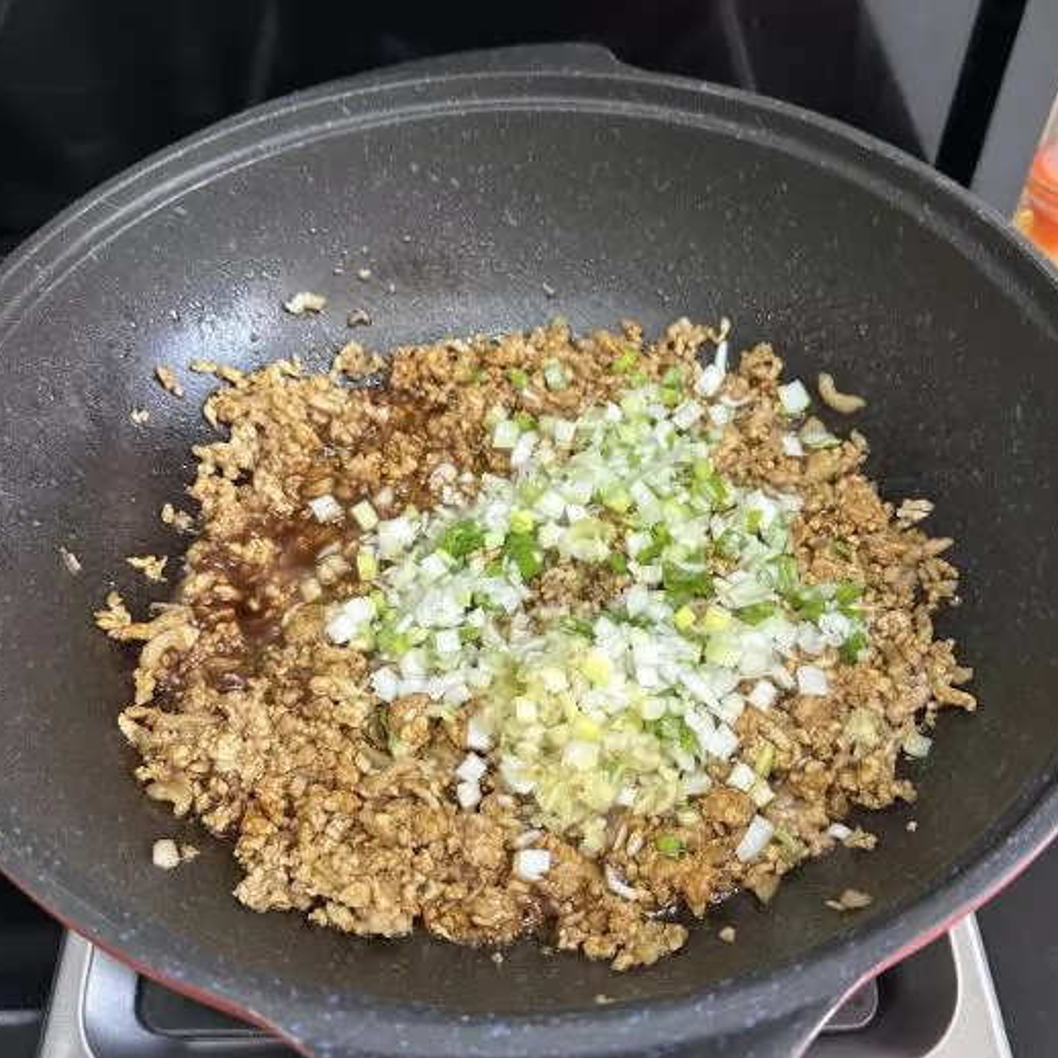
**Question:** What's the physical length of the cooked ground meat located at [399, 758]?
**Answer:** 215 millimeters

